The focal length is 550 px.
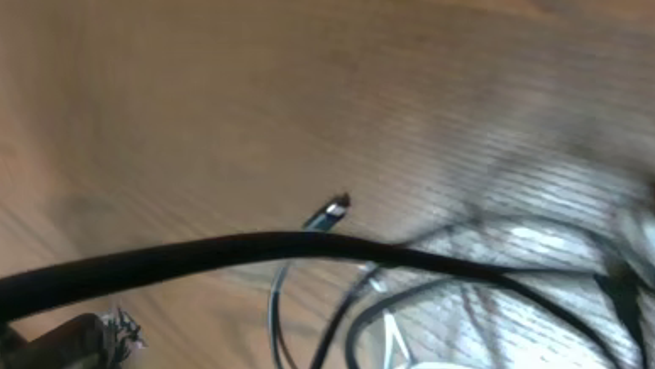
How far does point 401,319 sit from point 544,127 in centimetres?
12.1

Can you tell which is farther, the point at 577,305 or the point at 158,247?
the point at 158,247

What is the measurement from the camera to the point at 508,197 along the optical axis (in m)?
0.226

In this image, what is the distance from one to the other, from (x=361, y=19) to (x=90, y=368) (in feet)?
0.650

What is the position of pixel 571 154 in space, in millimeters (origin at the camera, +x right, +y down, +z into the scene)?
(95, -11, 206)

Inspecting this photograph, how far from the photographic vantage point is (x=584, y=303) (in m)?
0.216

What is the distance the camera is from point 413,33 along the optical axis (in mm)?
236

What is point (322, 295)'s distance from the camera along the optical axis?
12.09 inches

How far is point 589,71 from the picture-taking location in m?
0.195

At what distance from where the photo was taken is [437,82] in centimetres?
23.5

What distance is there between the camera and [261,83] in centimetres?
30.0

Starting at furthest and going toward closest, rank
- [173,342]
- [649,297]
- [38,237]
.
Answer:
[38,237], [173,342], [649,297]

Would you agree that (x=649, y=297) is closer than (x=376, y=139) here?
Yes

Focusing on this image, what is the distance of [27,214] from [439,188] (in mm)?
414

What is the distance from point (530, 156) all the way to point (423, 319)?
99mm

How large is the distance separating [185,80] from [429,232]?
179mm

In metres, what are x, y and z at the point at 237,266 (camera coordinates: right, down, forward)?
(-0.054, 0.050, 0.347)

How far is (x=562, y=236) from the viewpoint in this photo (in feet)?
0.706

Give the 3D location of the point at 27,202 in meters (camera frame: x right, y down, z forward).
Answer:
(-0.263, 0.015, 0.507)

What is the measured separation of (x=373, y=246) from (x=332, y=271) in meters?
0.033

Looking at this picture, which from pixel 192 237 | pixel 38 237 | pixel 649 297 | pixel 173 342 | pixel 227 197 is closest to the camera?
pixel 649 297

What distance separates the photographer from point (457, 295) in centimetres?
25.3

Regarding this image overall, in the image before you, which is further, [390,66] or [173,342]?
[173,342]
